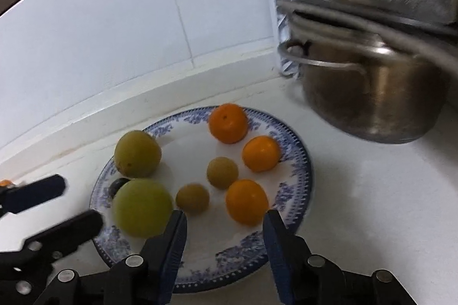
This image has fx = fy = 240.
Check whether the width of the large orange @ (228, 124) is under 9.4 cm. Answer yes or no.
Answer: Yes
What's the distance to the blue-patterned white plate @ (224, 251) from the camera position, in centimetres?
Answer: 15.6 cm
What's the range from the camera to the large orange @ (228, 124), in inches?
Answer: 9.0 in
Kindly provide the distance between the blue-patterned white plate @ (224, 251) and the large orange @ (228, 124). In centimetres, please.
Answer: 12.0 cm
